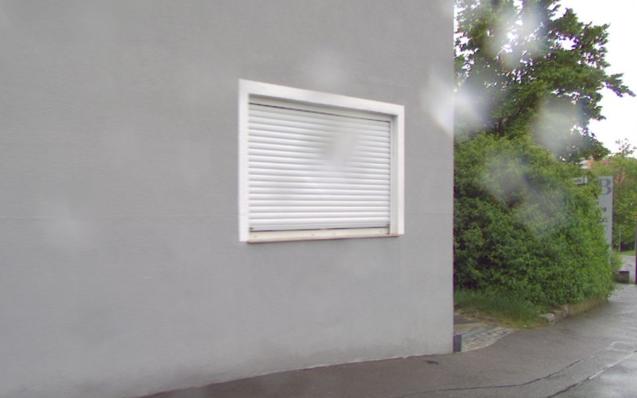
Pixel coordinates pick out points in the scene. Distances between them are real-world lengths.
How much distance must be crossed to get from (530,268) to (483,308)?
131 centimetres

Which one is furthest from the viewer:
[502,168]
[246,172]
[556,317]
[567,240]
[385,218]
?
[502,168]

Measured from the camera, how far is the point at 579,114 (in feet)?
62.3

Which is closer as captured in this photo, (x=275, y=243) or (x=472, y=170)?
(x=275, y=243)

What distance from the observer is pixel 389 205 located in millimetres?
6502

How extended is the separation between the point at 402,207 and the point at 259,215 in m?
1.95

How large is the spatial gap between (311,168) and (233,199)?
1.07 m

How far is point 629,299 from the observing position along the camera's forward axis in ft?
49.6

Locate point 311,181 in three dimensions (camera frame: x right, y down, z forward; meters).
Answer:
(-0.09, -0.16, 5.69)

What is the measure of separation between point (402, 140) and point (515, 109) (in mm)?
13743

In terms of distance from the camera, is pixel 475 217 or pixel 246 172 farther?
pixel 475 217

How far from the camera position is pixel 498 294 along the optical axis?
10.4m

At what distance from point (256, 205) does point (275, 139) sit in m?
0.62

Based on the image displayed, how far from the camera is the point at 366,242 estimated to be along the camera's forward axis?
6099mm

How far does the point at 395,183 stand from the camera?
6.57 m

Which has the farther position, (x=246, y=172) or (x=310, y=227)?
(x=310, y=227)

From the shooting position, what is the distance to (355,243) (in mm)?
5965

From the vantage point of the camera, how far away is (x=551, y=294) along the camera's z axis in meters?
10.8

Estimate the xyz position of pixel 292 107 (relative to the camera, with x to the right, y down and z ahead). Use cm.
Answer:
(-26, -83, 553)

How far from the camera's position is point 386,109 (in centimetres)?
634

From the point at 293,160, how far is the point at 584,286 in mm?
7841

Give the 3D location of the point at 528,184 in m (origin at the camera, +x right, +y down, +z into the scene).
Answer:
(4.07, -0.26, 12.28)

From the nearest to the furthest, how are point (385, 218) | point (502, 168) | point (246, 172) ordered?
point (246, 172) → point (385, 218) → point (502, 168)
